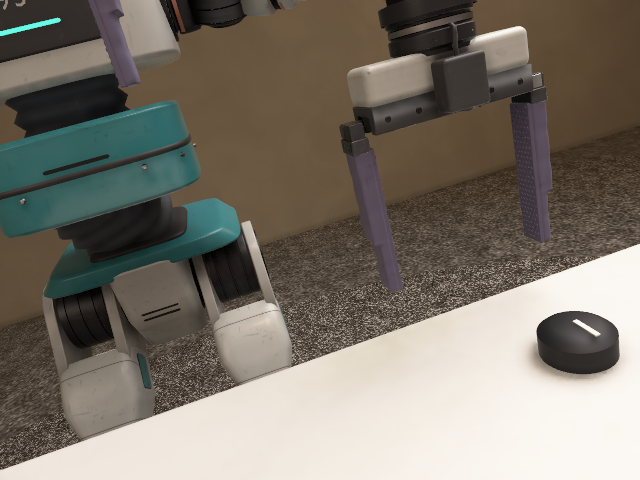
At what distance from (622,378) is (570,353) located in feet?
0.112

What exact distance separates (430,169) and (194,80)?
1.578 metres

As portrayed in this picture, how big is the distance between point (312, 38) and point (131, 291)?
7.837ft

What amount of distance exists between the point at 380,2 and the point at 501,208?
138.9 centimetres

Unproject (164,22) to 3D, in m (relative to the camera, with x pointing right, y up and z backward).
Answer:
(-0.196, 0.274, -0.608)

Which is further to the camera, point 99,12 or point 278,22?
point 278,22

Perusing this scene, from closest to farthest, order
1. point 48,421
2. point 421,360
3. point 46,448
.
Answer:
point 421,360, point 46,448, point 48,421

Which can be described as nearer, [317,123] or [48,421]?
[48,421]

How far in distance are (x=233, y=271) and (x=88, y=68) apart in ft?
1.315

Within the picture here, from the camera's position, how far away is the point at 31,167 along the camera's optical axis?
0.600m

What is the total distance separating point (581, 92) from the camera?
10.766 feet

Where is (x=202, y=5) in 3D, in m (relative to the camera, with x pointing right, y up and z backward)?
(-0.157, 0.313, -0.643)

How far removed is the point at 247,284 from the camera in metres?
0.872

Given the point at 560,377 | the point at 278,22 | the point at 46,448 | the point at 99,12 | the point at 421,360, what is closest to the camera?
the point at 99,12

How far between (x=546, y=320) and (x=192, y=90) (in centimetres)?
269.6

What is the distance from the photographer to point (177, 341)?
2147 millimetres

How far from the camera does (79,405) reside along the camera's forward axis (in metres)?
0.769

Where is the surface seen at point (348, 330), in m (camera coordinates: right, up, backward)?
(0.111, -0.352, -1.875)

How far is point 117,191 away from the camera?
631 mm

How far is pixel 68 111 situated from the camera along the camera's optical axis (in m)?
0.628

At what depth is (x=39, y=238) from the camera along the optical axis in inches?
109.39

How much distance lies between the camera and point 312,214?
310.4 centimetres

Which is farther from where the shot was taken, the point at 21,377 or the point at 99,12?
the point at 21,377
